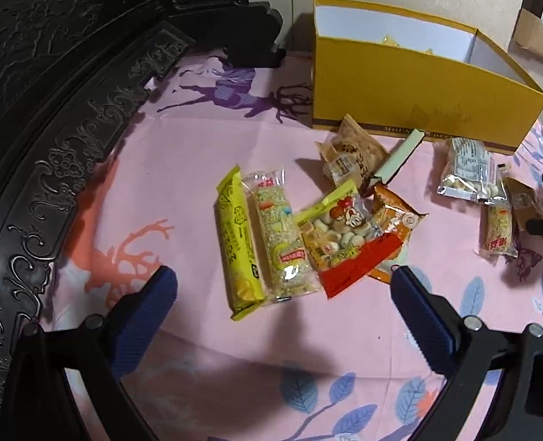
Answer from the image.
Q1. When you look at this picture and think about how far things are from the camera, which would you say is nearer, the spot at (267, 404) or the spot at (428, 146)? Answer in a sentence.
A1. The spot at (267, 404) is closest.

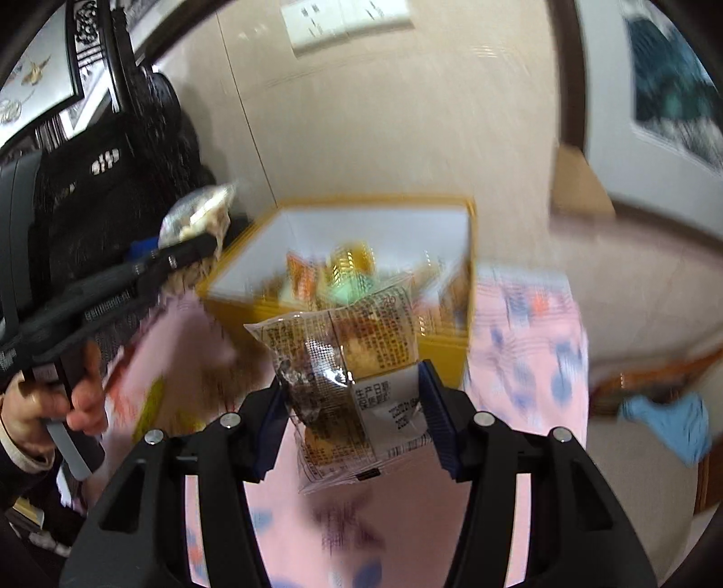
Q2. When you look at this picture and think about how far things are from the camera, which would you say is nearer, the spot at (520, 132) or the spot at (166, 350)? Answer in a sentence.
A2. The spot at (520, 132) is closest.

